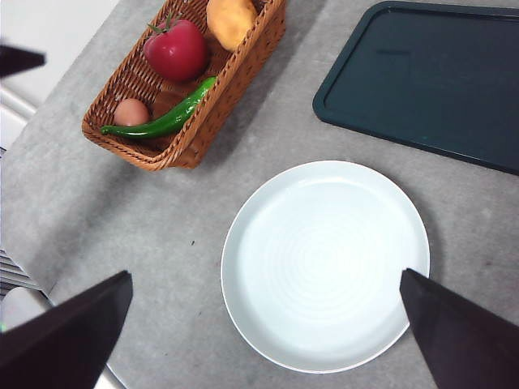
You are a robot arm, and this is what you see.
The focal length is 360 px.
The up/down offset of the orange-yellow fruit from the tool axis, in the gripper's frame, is 0.11 m up.
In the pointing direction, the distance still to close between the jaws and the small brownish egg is 0.38 m.
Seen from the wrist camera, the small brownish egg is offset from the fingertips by 0.18 m left.
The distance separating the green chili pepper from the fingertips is 0.37 m.
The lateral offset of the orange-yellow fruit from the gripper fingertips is 0.04 m left.
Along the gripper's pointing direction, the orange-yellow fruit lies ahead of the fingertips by 0.38 m.
